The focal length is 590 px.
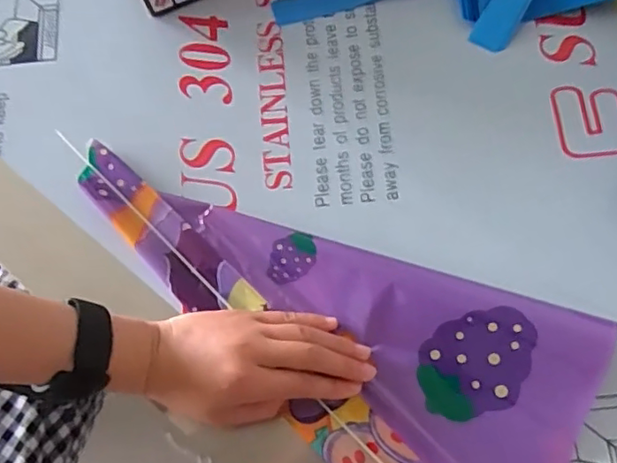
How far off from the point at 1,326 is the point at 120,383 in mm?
92

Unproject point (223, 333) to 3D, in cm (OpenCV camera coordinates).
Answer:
(-5.8, 7.2, 41.2)

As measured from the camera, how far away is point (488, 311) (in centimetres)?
41.3

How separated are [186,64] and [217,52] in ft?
0.098

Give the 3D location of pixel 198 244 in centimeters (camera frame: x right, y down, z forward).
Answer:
(-8.6, 1.2, 48.0)

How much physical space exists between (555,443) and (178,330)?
278 millimetres

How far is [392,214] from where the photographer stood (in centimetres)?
48.3

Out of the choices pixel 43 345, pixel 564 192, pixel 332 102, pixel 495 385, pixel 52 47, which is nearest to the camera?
pixel 43 345

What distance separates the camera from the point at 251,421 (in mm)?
411

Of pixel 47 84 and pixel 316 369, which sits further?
pixel 47 84

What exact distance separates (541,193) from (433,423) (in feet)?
0.677

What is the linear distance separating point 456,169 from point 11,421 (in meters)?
0.394

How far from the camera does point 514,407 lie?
0.398 metres

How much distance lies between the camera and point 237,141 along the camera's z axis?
0.519m

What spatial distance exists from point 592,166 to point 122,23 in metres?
0.438

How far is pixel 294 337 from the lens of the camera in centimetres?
41.1

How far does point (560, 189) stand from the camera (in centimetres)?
47.0

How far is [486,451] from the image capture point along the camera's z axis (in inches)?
15.50

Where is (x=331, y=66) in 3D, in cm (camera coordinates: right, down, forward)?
(2.2, -14.3, 53.6)

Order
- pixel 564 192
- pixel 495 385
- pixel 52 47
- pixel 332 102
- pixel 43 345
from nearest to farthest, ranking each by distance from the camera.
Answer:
pixel 43 345, pixel 495 385, pixel 564 192, pixel 332 102, pixel 52 47

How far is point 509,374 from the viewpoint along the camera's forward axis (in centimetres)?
40.3

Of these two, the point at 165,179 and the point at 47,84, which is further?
the point at 47,84

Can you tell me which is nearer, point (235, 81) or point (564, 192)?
point (564, 192)
